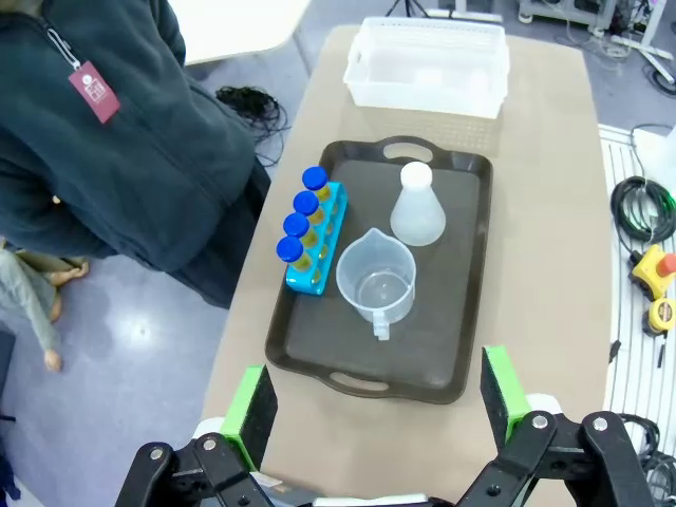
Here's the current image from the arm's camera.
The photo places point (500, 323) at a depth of 51.3cm.
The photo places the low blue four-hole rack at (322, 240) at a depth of 55.0cm.
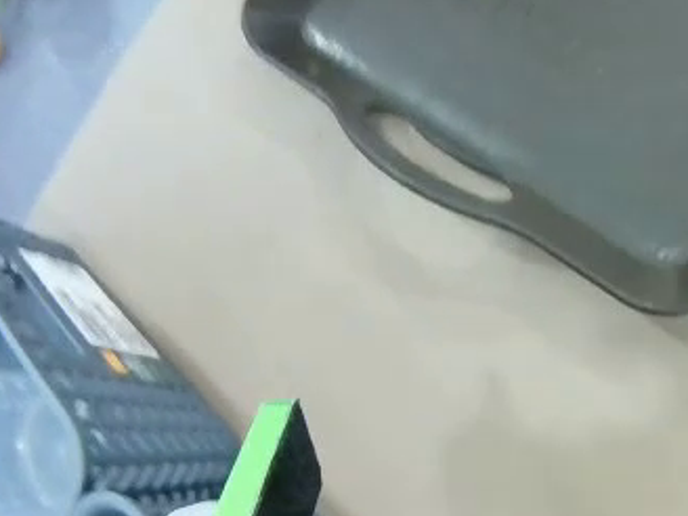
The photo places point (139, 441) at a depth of 31.3cm.
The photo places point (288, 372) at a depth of 38.3cm.
